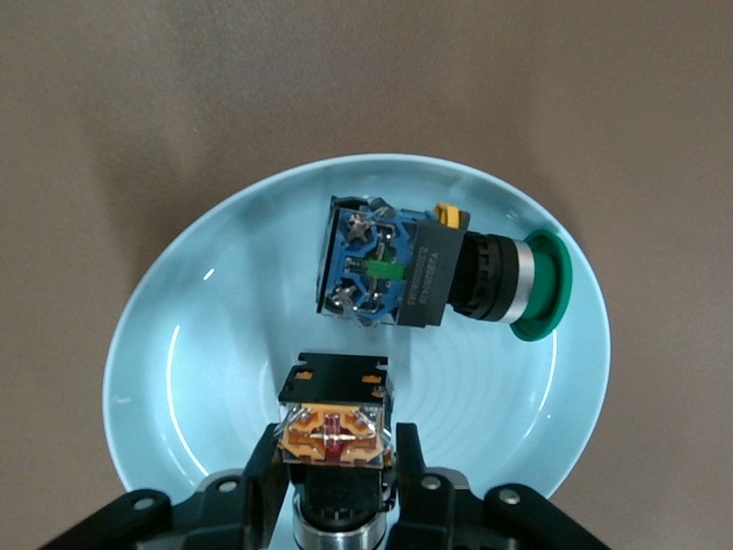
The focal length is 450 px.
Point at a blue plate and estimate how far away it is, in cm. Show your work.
Pixel: (172, 378)
Edge pixels: (115, 328), (608, 325)
Span in pixels = √((608 − 115)² + (328 − 325)²) = 493 px
True span ≈ 16.9 cm
Distance = focal length × true span / span in pixels = 450 × 16.9 / 493 = 15.4 cm
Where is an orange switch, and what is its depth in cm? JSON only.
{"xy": [333, 418], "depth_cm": 13.5}
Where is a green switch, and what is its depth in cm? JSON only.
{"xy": [434, 274], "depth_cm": 13.4}
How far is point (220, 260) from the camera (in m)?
0.149
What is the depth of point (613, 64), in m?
0.153
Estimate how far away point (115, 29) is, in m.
0.126
